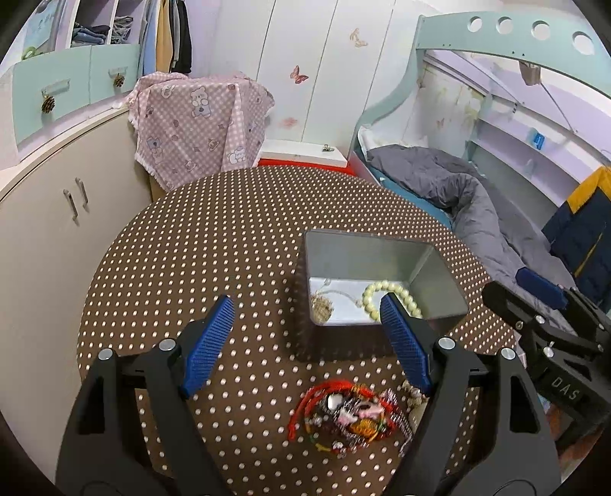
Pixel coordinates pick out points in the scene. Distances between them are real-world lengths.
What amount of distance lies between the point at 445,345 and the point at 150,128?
3.547 feet

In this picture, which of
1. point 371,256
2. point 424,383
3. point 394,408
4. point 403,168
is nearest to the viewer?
point 424,383

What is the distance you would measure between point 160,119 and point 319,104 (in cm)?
106.4

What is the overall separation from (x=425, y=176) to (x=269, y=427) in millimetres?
1317

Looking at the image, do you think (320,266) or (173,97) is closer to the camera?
(320,266)

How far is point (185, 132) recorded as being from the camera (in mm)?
791

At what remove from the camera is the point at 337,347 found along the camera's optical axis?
0.158 meters

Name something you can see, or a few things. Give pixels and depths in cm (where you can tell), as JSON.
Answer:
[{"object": "open metal tin", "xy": [382, 248], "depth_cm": 22.1}, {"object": "pale bead bracelet", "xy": [376, 296]}]

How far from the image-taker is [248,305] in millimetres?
207

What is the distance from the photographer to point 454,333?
0.698 ft

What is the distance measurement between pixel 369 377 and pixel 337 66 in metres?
1.665

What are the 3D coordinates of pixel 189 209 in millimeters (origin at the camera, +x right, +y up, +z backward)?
(-161, 37, -296)

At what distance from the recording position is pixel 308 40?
3.685ft

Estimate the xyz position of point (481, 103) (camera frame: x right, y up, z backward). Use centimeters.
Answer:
(155.5, 118.2, -141.2)

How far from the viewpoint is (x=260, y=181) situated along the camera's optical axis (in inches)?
15.24

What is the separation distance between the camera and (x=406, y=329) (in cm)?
8.3

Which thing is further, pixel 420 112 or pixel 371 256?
pixel 420 112

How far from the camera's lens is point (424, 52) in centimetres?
114.1
